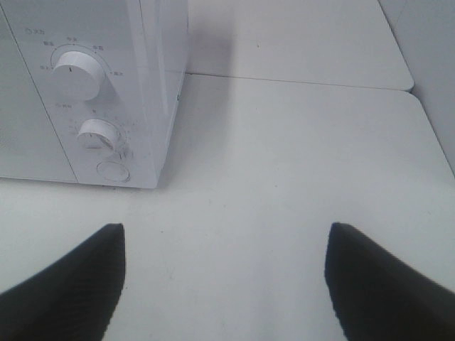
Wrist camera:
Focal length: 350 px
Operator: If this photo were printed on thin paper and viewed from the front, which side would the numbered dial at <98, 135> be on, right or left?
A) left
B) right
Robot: A) left
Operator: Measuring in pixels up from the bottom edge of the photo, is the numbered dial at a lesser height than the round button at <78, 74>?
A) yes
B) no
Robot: A) yes
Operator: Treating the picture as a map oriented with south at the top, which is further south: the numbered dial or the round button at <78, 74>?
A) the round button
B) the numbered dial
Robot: A) the round button
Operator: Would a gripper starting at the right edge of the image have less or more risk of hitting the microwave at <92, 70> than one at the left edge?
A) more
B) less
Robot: B) less
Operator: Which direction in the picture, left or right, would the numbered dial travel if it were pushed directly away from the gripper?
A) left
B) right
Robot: A) left
